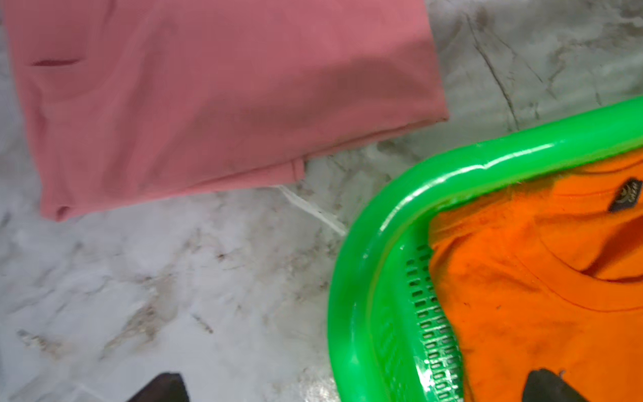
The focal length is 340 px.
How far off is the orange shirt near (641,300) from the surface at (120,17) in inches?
13.1

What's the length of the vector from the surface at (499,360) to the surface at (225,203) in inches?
7.4

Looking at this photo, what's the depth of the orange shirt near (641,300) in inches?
7.2

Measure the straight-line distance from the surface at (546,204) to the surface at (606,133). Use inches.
2.6

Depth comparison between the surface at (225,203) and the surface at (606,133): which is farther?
surface at (225,203)

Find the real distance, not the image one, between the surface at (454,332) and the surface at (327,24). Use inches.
7.2

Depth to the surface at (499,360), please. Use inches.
7.5

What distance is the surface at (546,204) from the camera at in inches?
7.0

